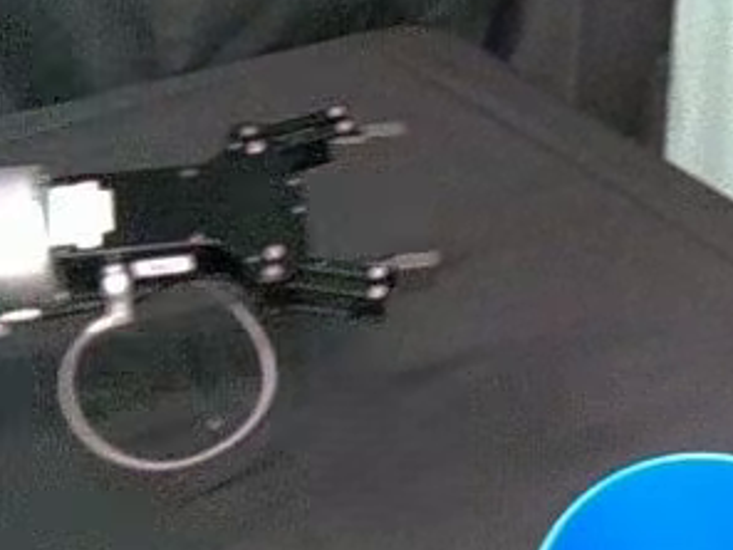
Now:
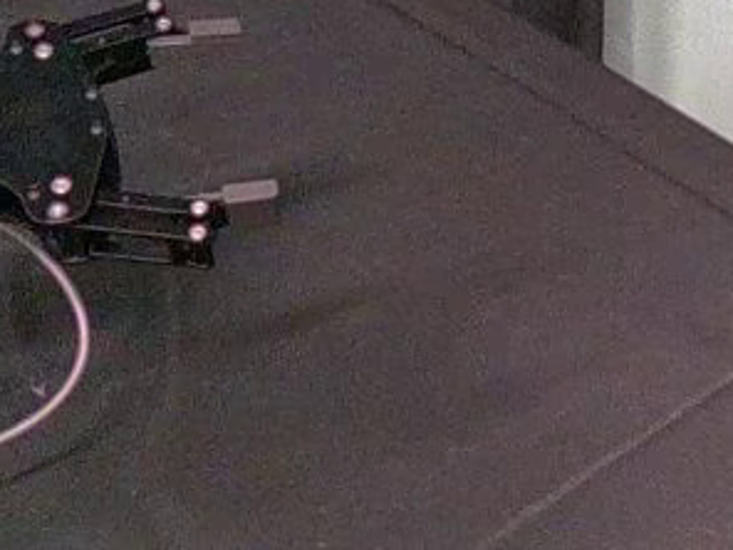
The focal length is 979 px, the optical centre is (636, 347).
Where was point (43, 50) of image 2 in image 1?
[254, 146]
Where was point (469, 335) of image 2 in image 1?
[570, 388]
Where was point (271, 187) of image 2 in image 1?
[433, 256]
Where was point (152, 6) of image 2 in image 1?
[333, 112]
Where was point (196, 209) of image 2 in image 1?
[374, 273]
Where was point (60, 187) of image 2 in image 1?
[275, 253]
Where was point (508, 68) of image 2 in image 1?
[591, 164]
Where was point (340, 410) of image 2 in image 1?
[466, 446]
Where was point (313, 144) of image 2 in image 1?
[427, 227]
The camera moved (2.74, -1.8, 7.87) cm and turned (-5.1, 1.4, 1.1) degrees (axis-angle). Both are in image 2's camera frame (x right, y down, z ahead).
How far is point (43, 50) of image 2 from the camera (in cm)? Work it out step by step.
Same point in image 1: (254, 146)
Lens distortion: too large to triangulate
Estimated depth ≈ 33.7 cm
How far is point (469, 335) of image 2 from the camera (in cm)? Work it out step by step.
Same point in image 1: (570, 388)
Lens distortion: small
Without the rotation = (570, 388) rotated by (5.1, -1.4, -1.1) degrees = (546, 302)
Disparity in x = 546 - 469 = 77 px
Pixels from centre = 546 - 636 = -90 px
Depth = (focal length × move right - pixels from centre × move ahead) / disparity = (979 × 2.74 - (-90) × 7.87) / 77 = (2682.46 - (-708.3)) / 77 = 3390.76 / 77 = 44.0 cm
